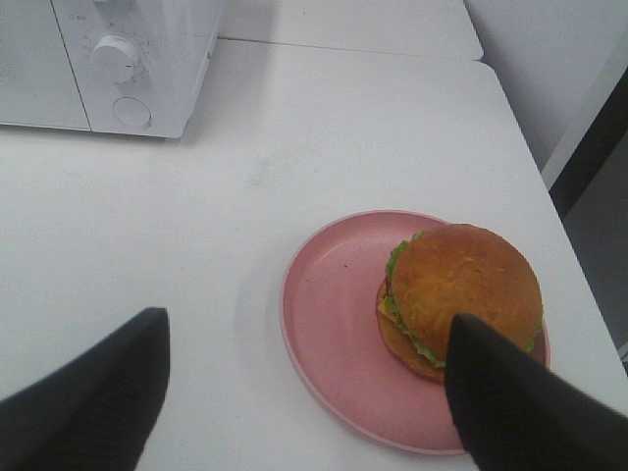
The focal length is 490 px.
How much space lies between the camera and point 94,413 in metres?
0.07

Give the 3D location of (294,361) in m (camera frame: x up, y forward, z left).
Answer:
(-0.102, 0.347, 0.014)

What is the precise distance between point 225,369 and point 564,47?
551 mm

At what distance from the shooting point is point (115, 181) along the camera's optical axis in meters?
0.49

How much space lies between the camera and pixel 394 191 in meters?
0.51

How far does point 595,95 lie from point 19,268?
0.60 meters

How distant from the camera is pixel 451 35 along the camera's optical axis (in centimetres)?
74.5

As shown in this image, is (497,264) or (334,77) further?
(334,77)

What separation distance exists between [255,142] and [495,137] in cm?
28.1

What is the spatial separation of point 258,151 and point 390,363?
273 millimetres

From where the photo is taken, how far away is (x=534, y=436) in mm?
86

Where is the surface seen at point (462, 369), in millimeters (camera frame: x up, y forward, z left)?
(-35, 114, -34)

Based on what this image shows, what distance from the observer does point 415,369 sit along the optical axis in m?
0.35

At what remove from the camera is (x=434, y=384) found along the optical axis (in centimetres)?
35.9

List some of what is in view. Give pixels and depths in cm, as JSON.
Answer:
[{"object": "round pink plate", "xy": [330, 314], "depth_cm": 39.2}, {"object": "burger", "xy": [460, 289], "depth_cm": 30.9}]

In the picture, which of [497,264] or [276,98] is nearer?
[497,264]

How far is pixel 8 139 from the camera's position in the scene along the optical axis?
0.52 meters
